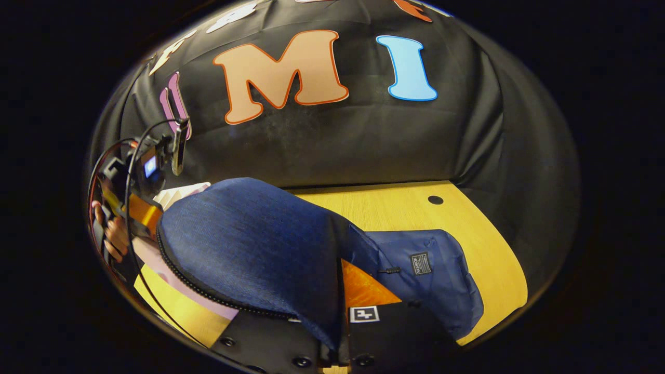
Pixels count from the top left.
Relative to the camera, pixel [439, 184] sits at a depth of 51.4 centimeters.
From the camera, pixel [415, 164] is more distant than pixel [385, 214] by 6.7 centimeters.
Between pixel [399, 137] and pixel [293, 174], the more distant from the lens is pixel [293, 174].
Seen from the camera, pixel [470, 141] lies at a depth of 41.5 centimeters.
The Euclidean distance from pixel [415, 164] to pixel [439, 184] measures 14.2 centimeters.
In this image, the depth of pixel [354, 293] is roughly 8.4 centimeters.
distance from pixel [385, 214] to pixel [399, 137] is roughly 25.0 centimeters
